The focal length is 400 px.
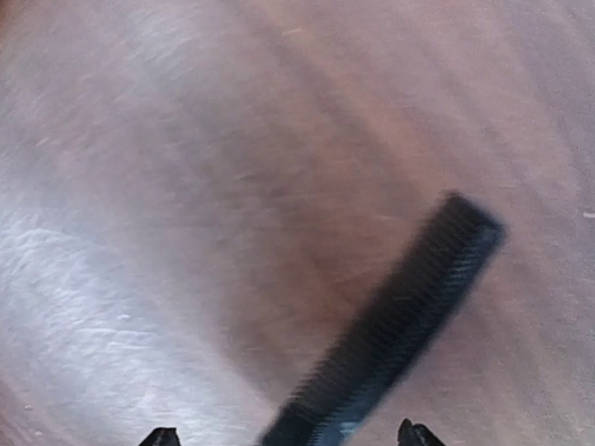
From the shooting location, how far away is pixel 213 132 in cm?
11.3

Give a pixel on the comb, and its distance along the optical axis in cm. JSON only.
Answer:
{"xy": [396, 320], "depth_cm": 12.0}

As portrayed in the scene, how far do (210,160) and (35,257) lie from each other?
0.069m

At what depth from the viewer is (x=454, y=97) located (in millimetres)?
115

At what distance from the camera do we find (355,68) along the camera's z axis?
11.3cm

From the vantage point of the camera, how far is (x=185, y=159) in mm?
114

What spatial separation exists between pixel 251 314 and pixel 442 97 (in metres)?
0.089

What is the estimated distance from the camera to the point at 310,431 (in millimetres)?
122

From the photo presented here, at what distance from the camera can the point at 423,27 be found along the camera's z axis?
11.2cm

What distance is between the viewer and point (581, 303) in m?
0.123

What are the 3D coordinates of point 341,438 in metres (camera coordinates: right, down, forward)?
(0.016, 0.074, 0.123)

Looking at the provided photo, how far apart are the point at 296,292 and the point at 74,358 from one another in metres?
0.081

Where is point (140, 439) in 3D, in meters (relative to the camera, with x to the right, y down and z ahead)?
(-0.056, 0.078, 0.121)

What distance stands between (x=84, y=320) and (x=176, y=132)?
69mm

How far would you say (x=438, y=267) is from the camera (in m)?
0.119
